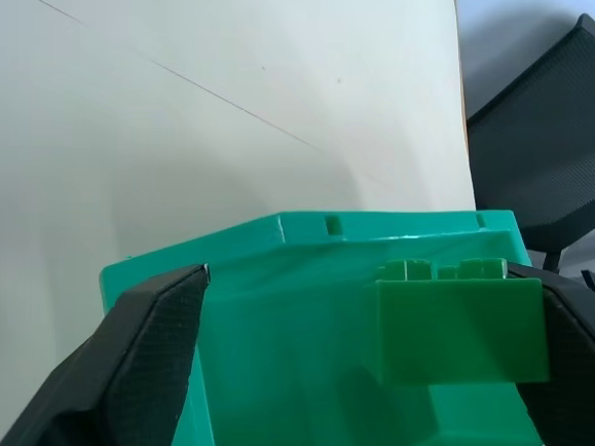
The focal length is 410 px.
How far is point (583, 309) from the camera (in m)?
0.071
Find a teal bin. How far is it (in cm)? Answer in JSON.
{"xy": [295, 408], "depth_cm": 19.0}
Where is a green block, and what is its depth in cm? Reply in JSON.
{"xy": [465, 326], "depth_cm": 7.9}
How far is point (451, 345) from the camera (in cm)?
7.9
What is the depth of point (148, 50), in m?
0.215
